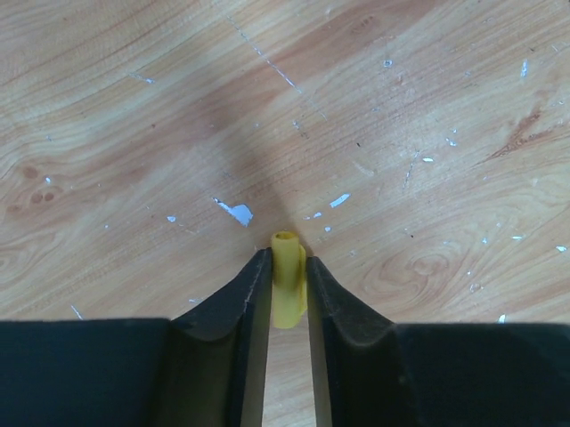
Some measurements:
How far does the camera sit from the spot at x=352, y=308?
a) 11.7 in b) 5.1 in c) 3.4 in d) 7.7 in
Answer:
c
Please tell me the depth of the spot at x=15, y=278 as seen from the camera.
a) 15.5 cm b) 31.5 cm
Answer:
a
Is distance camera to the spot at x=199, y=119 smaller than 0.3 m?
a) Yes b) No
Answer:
a
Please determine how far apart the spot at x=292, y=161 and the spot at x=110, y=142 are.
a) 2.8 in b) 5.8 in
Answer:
a
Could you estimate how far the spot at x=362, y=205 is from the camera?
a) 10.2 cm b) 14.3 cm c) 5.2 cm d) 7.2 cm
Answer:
b
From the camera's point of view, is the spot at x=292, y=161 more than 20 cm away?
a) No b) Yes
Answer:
a
